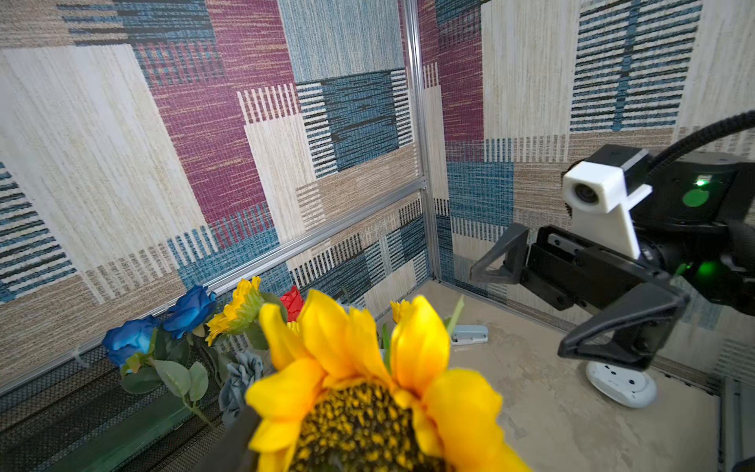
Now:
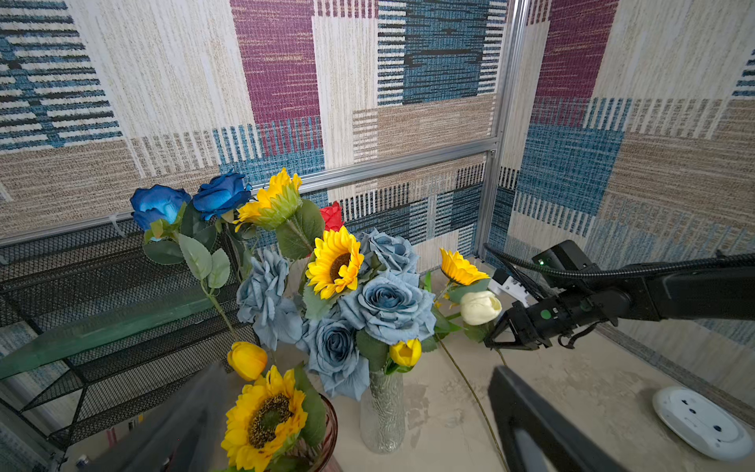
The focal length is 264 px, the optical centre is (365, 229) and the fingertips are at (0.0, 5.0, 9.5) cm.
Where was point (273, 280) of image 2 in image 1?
[250, 380]
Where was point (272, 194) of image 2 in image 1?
[237, 306]
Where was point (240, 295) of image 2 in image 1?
[222, 402]
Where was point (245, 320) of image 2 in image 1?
[231, 424]
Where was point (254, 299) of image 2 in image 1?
[236, 403]
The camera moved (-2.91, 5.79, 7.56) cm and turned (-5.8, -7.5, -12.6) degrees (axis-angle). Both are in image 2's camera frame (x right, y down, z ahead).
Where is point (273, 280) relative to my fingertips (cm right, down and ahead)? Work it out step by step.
Same point in image 1: (250, 380)
Lens distortion: small, but non-square pixels can throw off triangulation
Depth by eye: about 26.8 cm
Right of the camera: about -9.3 cm
Down from the camera: about 4.9 cm
Offset = (right, down, depth) - fingertips = (-9.3, 4.9, 26.8) - (0.0, 5.0, 9.5) = (-9.3, -0.1, 17.3) cm
Would the fingertips close on that exact spot? no
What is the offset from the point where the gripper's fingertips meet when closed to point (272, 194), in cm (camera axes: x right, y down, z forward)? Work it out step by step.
Same point in image 1: (237, 306)
Lens distortion: small, but non-square pixels can throw off triangulation
Depth by eye: about 28.1 cm
Right of the camera: about -9.9 cm
Down from the camera: about -3.4 cm
Offset = (right, down, depth) - fingertips = (-9.9, -3.4, 28.1) - (0.0, 5.0, 9.5) = (-9.9, -8.4, 18.6) cm
Would the fingertips close on that exact spot? no
